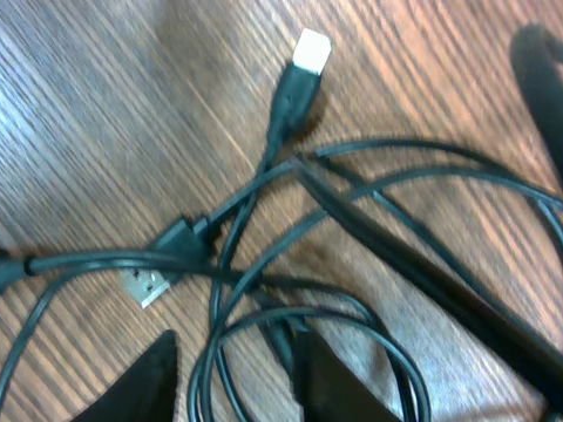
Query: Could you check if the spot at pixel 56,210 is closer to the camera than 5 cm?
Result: No
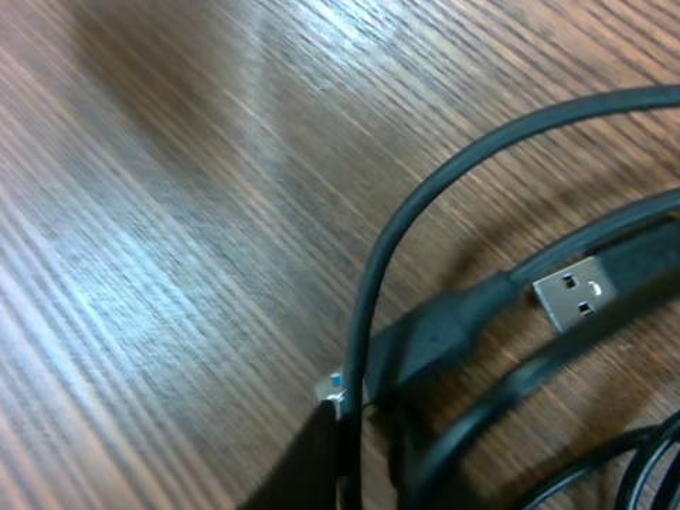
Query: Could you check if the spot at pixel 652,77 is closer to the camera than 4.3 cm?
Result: No
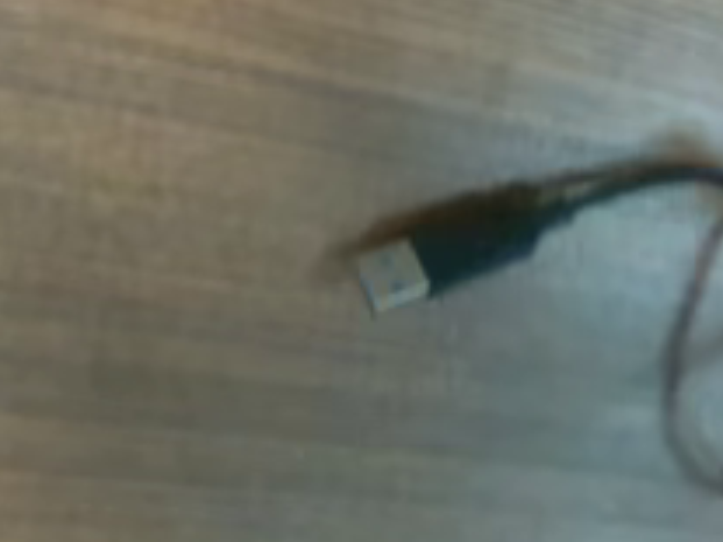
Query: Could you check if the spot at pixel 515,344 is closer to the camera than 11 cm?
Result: No
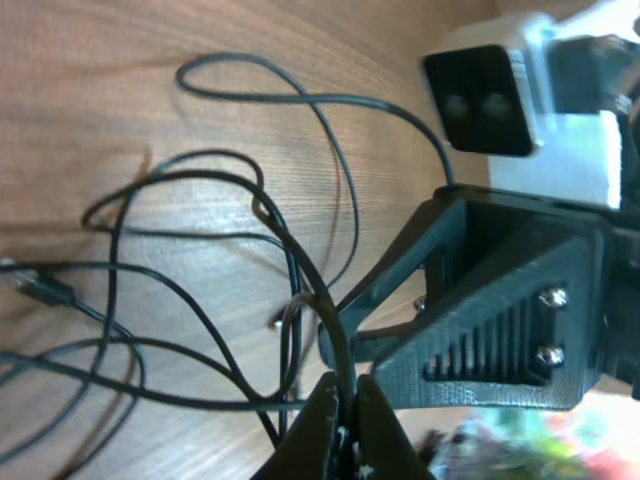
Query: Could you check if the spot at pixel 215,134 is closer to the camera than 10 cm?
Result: No
